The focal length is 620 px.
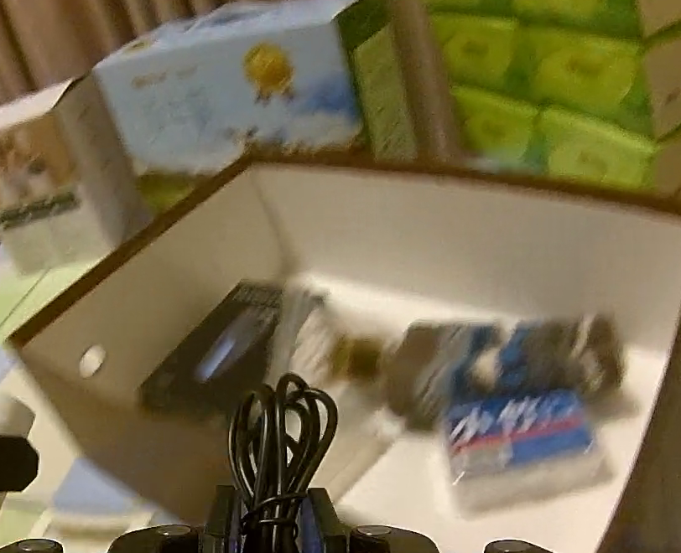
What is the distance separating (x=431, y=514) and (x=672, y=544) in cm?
13.4

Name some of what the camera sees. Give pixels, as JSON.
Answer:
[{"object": "coiled black cable", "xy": [277, 494]}]

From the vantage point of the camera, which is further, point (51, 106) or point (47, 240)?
point (47, 240)

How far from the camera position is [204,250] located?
0.468 metres

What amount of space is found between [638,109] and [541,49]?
0.104 metres

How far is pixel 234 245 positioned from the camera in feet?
1.618

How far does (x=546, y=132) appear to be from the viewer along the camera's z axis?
0.544m

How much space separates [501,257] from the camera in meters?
0.409

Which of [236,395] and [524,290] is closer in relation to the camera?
[236,395]

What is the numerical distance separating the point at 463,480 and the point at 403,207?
0.655ft

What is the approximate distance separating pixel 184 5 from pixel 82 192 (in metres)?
0.933

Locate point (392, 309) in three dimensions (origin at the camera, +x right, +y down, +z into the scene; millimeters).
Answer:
(39, 25, 475)

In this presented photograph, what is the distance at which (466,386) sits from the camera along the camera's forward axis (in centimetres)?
34.2

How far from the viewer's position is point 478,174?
0.385 metres

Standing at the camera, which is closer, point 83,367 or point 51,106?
point 83,367

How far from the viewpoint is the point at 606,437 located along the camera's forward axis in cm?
33.4

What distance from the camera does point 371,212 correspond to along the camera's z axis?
452mm

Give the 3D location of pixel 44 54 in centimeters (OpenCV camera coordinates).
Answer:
(-76.0, -61.1, 145.9)
